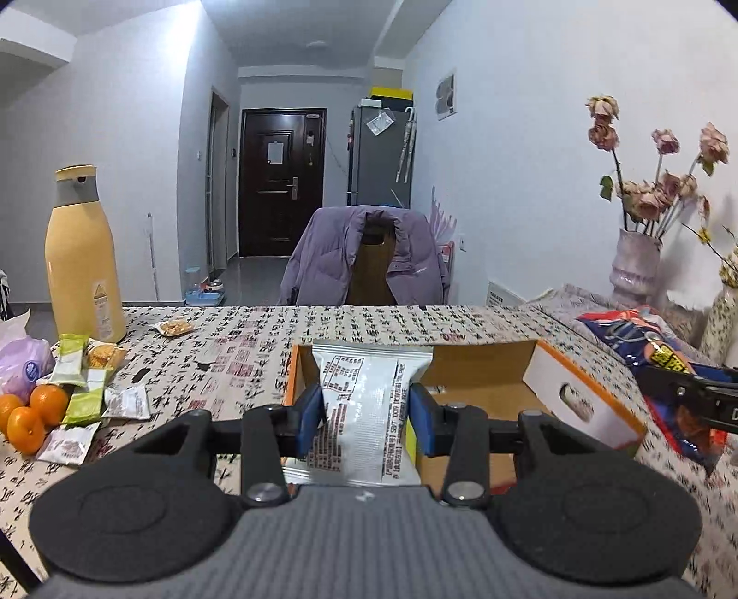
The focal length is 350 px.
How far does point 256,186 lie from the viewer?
4.370 metres

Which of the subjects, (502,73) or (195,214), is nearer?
(502,73)

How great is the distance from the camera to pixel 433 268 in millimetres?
1296

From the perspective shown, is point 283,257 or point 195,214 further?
point 283,257

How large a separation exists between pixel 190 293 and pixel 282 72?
10.368 ft

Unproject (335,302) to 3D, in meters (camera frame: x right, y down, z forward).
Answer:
(-0.113, -0.017, 1.260)

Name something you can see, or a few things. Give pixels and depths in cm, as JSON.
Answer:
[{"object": "silver snack packet", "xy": [365, 406], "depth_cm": 13.4}, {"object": "patterned tablecloth", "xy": [249, 337], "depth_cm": 56.6}, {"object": "yellow flask", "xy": [83, 258], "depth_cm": 40.5}, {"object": "open cardboard box", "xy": [485, 369], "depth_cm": 43.8}]

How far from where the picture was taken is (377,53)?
3000 mm

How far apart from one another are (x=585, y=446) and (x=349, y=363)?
0.103 meters

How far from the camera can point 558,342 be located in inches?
23.73

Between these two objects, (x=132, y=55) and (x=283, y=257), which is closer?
(x=132, y=55)

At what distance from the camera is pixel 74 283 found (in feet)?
1.319

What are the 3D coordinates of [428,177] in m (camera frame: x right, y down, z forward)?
(0.498, -1.033, 2.581)

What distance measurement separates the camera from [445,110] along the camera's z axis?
2.119 metres

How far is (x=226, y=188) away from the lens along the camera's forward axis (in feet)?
12.622

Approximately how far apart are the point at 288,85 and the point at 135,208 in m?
2.888

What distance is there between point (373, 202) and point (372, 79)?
1.622m

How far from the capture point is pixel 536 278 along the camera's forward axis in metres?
1.318
